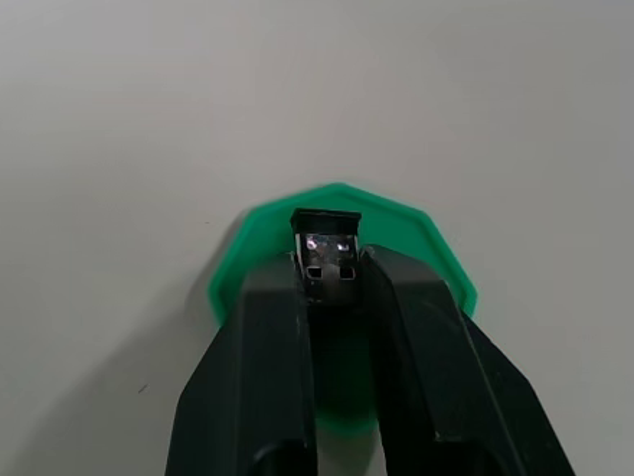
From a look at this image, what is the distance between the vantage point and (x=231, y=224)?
0.12 m

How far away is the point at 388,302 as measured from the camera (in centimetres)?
7.8

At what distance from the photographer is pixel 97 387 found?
3.95 inches

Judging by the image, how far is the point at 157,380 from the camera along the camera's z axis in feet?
0.33

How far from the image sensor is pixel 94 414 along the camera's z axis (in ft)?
0.32

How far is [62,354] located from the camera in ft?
0.34

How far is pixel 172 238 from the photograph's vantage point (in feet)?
0.38

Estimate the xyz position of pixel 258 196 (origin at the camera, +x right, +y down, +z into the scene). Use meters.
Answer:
(-0.013, -0.009, 0.122)

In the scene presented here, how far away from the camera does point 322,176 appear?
0.13 meters

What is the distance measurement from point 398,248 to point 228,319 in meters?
0.05

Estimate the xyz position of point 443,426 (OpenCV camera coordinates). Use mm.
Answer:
(13, 20, 62)

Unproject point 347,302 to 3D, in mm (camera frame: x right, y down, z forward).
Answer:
(5, 10, 93)

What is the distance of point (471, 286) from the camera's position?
0.11 m
